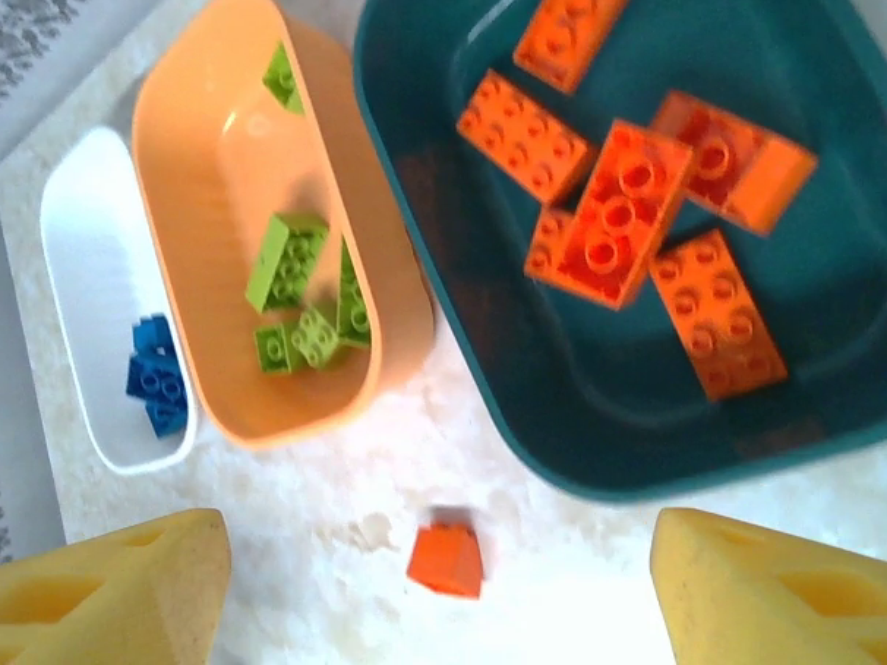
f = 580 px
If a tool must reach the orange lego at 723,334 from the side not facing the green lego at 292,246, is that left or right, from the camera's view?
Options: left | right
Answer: right
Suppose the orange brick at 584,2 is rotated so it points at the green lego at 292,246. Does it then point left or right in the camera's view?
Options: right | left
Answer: left
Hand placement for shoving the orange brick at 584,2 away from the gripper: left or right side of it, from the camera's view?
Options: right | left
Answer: left
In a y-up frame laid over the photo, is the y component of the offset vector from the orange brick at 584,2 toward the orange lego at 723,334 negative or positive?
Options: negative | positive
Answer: negative
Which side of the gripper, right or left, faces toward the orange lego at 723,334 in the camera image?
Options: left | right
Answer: right
